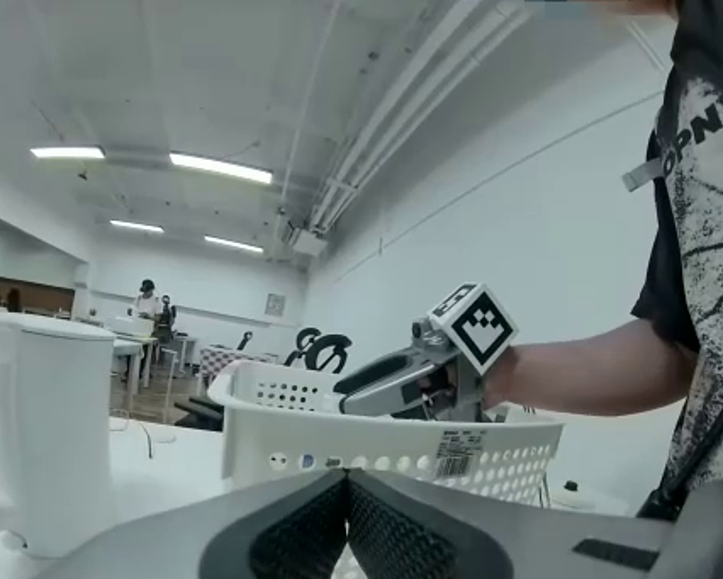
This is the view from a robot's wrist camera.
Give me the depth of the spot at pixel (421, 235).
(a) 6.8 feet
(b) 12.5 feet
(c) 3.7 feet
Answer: a
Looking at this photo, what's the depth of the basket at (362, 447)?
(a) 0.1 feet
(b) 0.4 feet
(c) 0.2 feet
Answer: b
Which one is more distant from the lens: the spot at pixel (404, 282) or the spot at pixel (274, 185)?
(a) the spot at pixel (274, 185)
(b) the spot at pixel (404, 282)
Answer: a
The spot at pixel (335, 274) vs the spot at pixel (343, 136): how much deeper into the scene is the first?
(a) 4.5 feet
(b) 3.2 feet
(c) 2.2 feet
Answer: a
